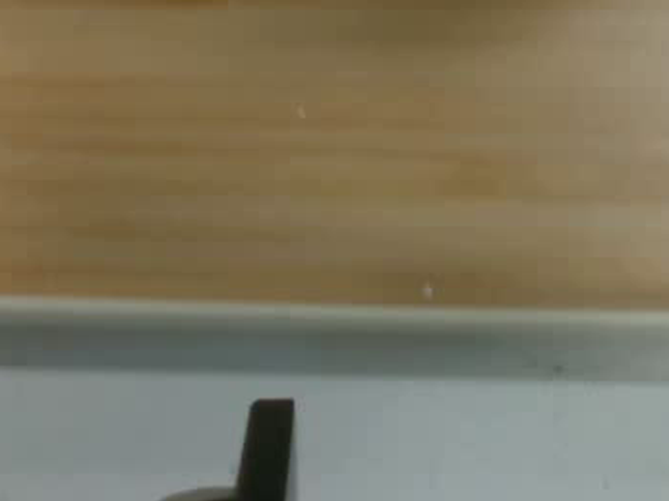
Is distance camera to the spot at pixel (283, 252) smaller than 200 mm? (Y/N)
N.
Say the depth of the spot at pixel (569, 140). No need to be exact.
Close to 318 mm.
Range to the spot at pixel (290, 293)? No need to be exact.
It's 311 mm away.
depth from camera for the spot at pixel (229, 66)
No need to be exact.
329 mm.
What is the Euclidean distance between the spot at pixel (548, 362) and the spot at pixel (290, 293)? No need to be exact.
About 70 mm, straight-line.
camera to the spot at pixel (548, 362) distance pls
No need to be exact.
303 mm, roughly.
